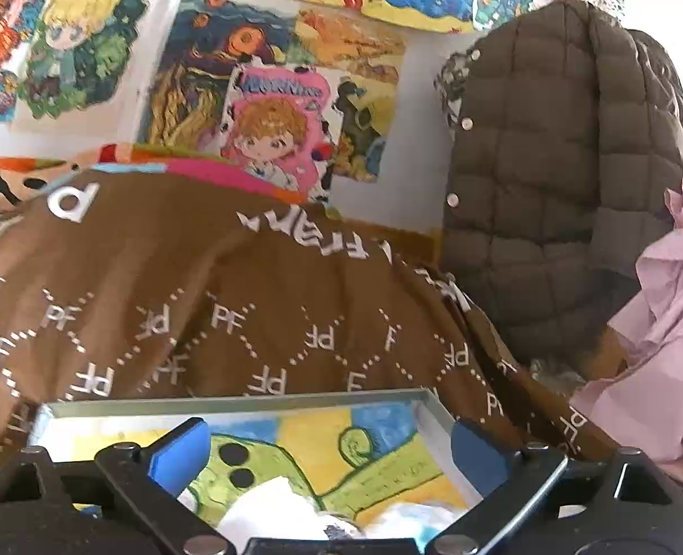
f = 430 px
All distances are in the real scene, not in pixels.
[request] The spot at [52, 348] is how far from the spot at [266, 287]? Roughly is fine. Spell it out.
[reply] Two hundred twenty millimetres.
[request] Where along the depth axis is the spot at [266, 287], counting from the camera? Roughly is fine. Spell it out.
[reply] Four hundred thirty-two millimetres.
[request] What depth would a depth sensor at the camera report for the spot at [22, 408]? Roughly is fine. Spell it out.
[reply] Two hundred forty-six millimetres.
[request] What's the range from the camera to the spot at [647, 73]? Roughly is fine. Spell it out.
[reply] Four hundred eighty-six millimetres.
[request] For this image, is the camera closer to the spot at [319, 27] or not, when compared with the spot at [52, 348]?
[reply] No.
[request] Between the spot at [39, 25] and the spot at [640, 382], which is at greater depth?
[reply] The spot at [39, 25].
[request] How far are the spot at [319, 27] and the spot at [647, 73] from each other? Roughly is fine. Spell it out.
[reply] Six hundred fifty-six millimetres.
[request] distance from the spot at [640, 382] to the spot at [39, 25]? Roughly is fine. Spell it out.
[reply] One thousand two hundred six millimetres.
